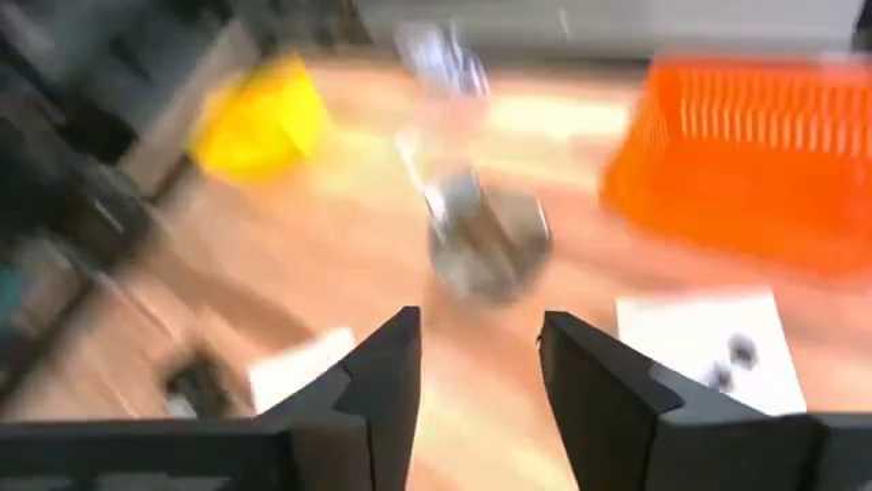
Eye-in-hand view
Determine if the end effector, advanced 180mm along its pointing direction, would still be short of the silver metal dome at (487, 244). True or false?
True

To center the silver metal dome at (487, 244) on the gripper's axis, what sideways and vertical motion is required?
21mm right / 64mm down

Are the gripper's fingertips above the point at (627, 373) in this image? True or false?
True

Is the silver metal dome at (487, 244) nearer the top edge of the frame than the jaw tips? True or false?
True

